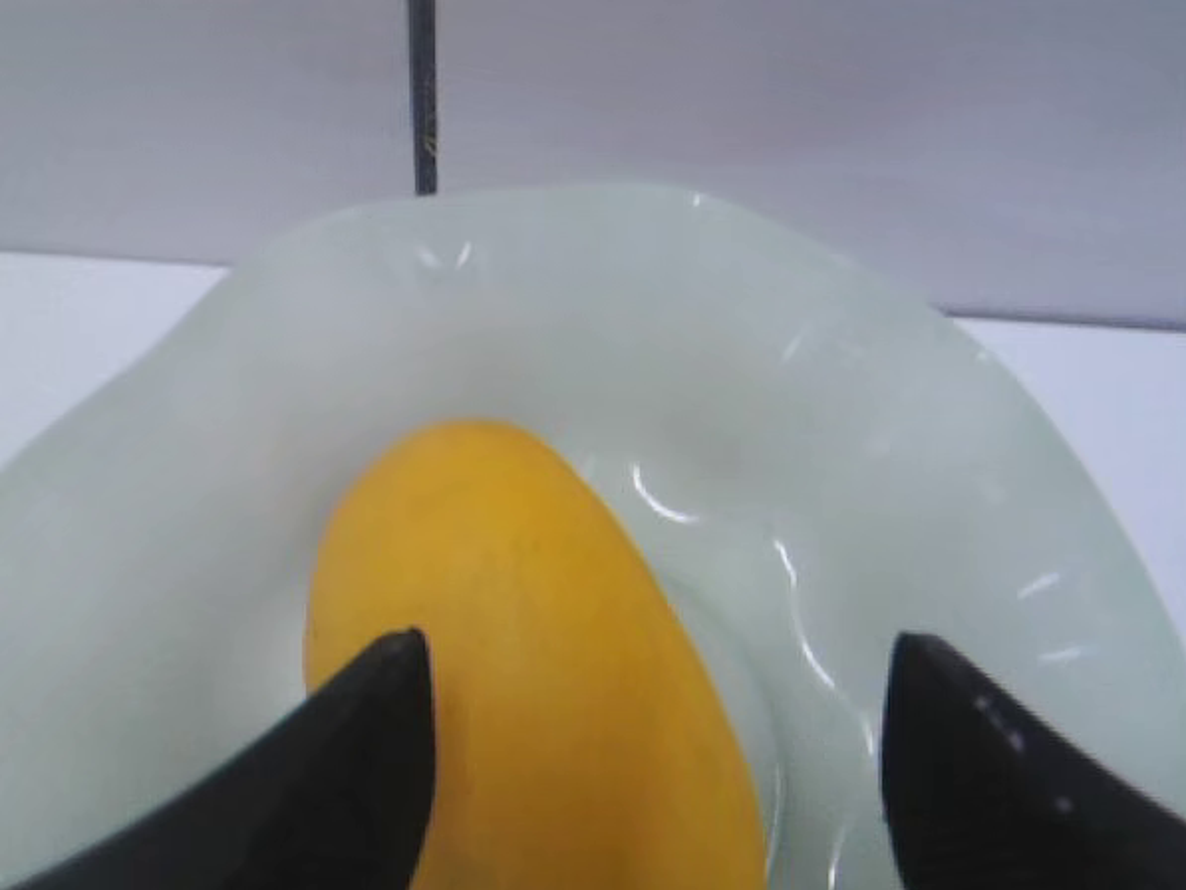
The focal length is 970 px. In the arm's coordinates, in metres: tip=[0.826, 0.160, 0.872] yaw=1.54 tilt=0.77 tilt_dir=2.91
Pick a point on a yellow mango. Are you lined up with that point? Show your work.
Yellow mango: at (598, 829)
Going straight down, the gripper lands at: (604, 730)
Offset right in the picture ≈ 0.000 m
Offset up in the picture ≈ -0.015 m
Picture right, in the arm's axes = (cos(yaw), sin(yaw)) = (cos(1.54), sin(1.54)) = (0.031, 1.000)
Picture up, in the arm's axes = (-sin(yaw), cos(yaw)) = (-1.000, 0.031)
Move = offset right × picture right + offset up × picture up = 0.000 × (0.031, 1.000) + (-0.015) × (-1.000, 0.031) = (0.015, 0.000) m
New position = tip + move = (0.826, 0.160) + (0.015, 0.000) = (0.841, 0.160) m
Length of the move = √(0.015² + 0.000²) = 0.015 m
Lined up (within 0.02 m)? 0.015 < 0.02, so yes
